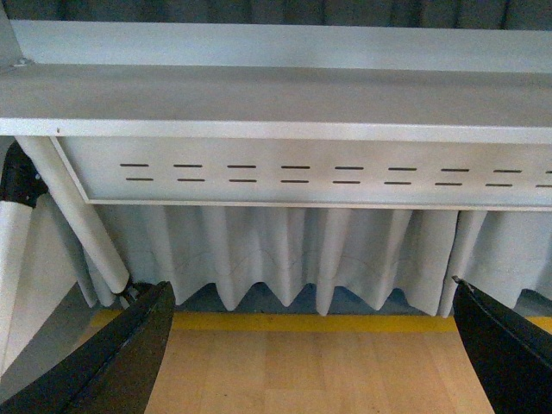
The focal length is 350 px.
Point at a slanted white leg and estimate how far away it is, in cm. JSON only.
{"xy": [78, 216], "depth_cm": 54.7}
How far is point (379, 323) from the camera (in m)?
0.795
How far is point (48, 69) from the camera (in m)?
0.497
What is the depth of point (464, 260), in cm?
70.3
